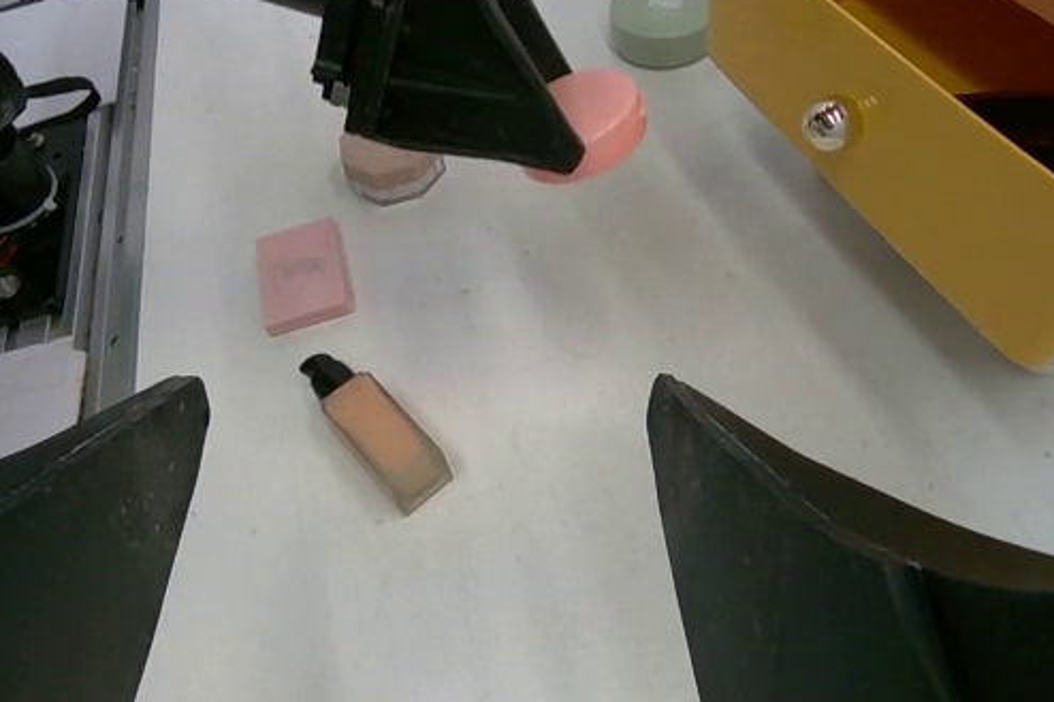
**Estimate how far the pink rectangular compact seen at (301, 261) lies from the yellow drawer seen at (833, 7) in the physical scene.**
32.4 centimetres

**Hey, how wide's the pink rectangular compact?**
5.4 centimetres

**At what distance from the camera does the yellow drawer appear?**
32.2 centimetres

